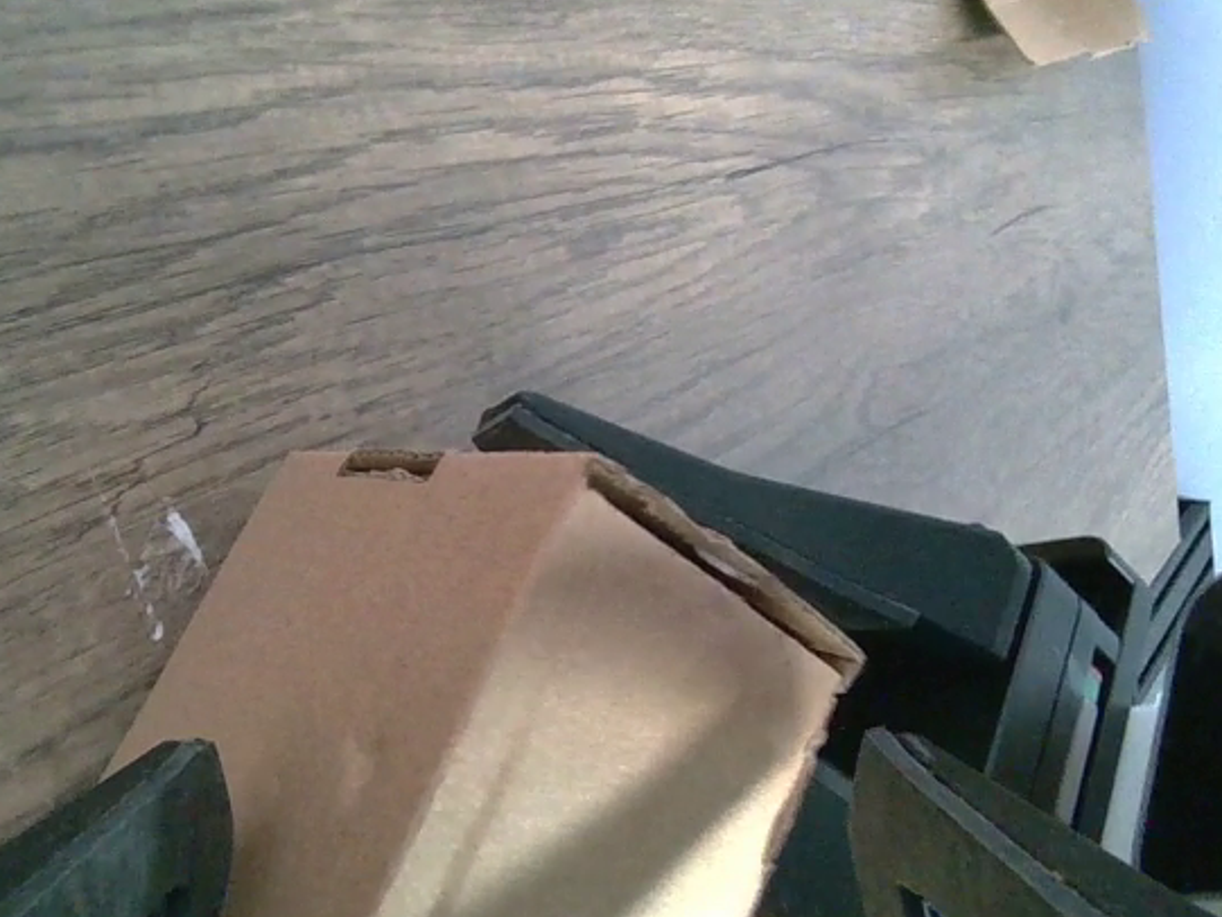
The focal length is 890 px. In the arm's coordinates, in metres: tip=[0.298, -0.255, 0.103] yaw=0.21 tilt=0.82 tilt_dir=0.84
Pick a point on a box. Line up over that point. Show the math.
Box: at (513, 712)
Going straight down, the gripper lands at: (540, 788)
Error right in the picture ≈ -0.006 m
Error up in the picture ≈ 0.009 m
Picture right, in the arm's axes = (cos(yaw), sin(yaw)) = (cos(0.21), sin(0.21)) = (0.978, 0.208)
Picture up, in the arm's axes = (-sin(yaw), cos(yaw)) = (-0.208, 0.978)
Move = error right × picture right + error up × picture up = -0.006 × (0.978, 0.208) + 0.009 × (-0.208, 0.978) = (-0.008, 0.008) m
Target = tip + move = (0.298, -0.255) + (-0.008, 0.008) = (0.290, -0.247) m
Distance to move = √((-0.008)² + 0.008²) = 0.011 m
Lined up before the move (within 0.02 m)? 0.011 < 0.02, so yes
